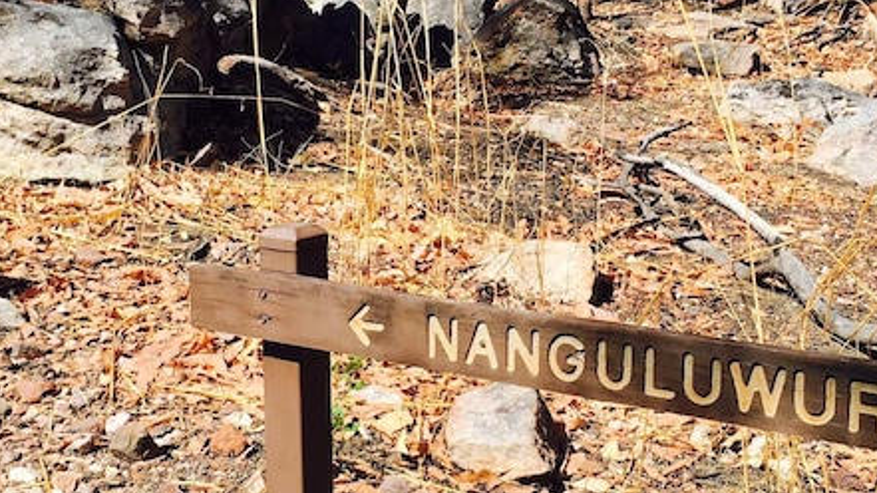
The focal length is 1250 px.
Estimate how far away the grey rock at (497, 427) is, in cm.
340.4
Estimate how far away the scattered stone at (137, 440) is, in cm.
338.3
